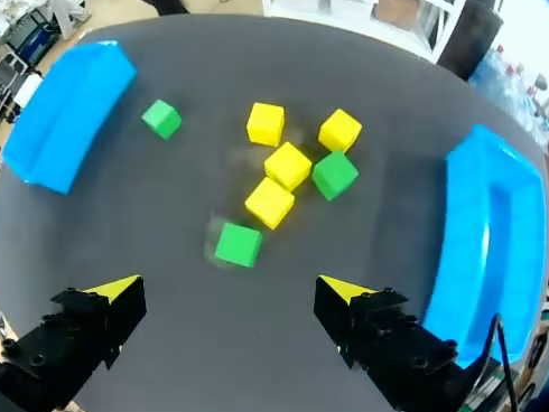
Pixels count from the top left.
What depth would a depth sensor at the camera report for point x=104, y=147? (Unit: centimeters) 24.4 cm
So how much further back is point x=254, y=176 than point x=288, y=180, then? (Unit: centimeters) 3.2 cm
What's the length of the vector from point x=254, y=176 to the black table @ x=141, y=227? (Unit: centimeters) 13.0 cm
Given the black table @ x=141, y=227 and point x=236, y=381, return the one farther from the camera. The black table @ x=141, y=227
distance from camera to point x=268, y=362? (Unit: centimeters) 18.6 cm
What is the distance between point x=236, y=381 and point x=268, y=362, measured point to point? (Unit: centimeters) 3.8 cm
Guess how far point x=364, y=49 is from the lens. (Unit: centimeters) 27.2 cm
